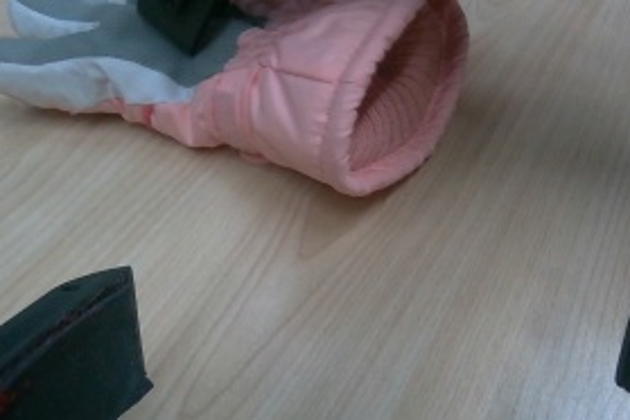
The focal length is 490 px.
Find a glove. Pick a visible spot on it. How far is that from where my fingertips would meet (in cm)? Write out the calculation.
Where the fingertips would meet: pixel (376, 303), depth ≈ 11.4 cm
Glove: pixel (321, 91), depth ≈ 14.1 cm
Ahead = object depth - fingertip depth = 14.1 - 11.4 = 2.7 cm
Right of the fingertips ≈ -1.3 cm
Down from the fingertips ≈ -5.9 cm
Distance = √(ahead² + right² + down²) = √(2.7² + (-1.3)² + (-5.9)²) = 6.6 cm
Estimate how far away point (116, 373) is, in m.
0.082
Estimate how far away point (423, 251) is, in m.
0.154
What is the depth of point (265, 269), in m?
0.155
